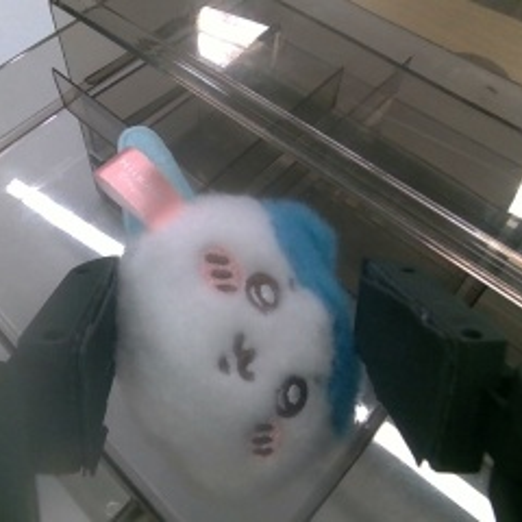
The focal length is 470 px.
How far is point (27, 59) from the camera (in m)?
0.148
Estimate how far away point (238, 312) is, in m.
0.090
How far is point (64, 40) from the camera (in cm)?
15.4
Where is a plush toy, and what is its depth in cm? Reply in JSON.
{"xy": [240, 370], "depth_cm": 8.9}
